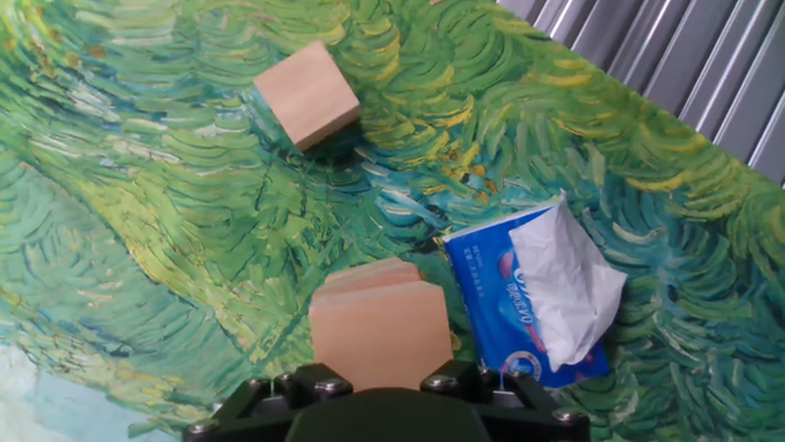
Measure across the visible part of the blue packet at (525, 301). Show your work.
Physical span: about 14.0 cm
Endpoints: (499, 220), (553, 386)
Apparent span = sqrt((553 - 499)^2 + (386 - 220)^2) = 175 px
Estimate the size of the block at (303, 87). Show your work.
Physical span: about 6.5 cm
Endpoints: (286, 59), (332, 133)
Apparent span = sqrt((332 - 286)^2 + (133 - 59)^2) = 87 px
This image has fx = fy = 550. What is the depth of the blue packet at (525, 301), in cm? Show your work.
Depth = focal length * physical span / apparent span = 550 * 14.0 / 175 = 44.0 cm
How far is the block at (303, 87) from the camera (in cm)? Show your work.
Depth = focal length * physical span / apparent span = 550 * 6.5 / 87 = 41.1 cm
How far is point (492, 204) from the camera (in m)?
0.49
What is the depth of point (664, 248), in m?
0.50
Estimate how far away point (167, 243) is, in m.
0.47
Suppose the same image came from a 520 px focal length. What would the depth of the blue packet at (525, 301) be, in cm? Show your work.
Depth = focal length * physical span / apparent span = 520 * 14.0 / 175 = 41.6 cm
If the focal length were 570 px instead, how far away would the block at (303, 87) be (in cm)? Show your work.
Depth = focal length * physical span / apparent span = 570 * 6.5 / 87 = 42.6 cm
